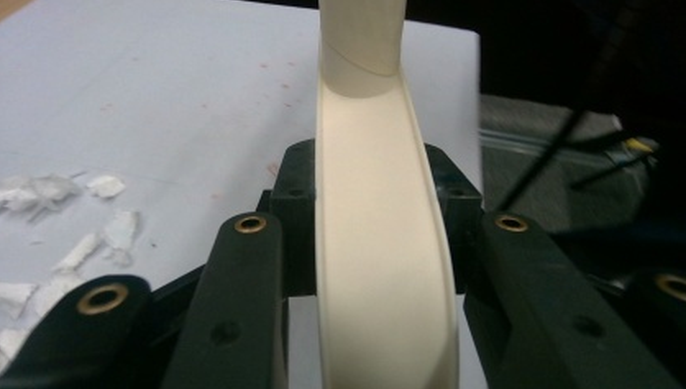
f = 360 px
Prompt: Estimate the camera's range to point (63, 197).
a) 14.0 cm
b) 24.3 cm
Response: b)

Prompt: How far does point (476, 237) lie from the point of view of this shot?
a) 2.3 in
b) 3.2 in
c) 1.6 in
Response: b)

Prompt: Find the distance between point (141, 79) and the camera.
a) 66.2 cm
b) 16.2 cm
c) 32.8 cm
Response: c)

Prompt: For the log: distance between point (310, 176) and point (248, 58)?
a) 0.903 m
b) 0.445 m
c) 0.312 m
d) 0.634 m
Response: c)

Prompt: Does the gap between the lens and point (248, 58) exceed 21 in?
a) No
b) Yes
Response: a)

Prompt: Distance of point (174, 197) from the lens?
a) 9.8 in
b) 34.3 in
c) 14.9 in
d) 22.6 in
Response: a)

